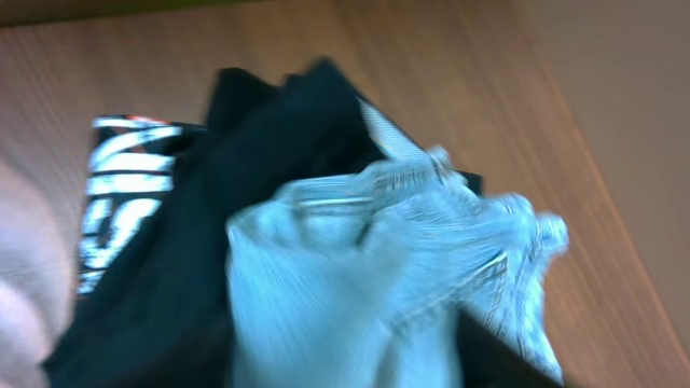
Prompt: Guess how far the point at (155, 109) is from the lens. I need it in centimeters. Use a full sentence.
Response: Along the camera's viewing axis, the point at (155, 109) is 27.1 cm out.

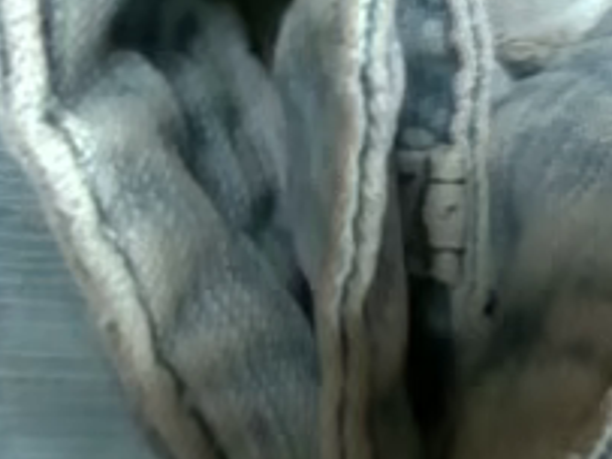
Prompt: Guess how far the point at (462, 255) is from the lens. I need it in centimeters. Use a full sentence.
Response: Along the camera's viewing axis, the point at (462, 255) is 9.2 cm out.

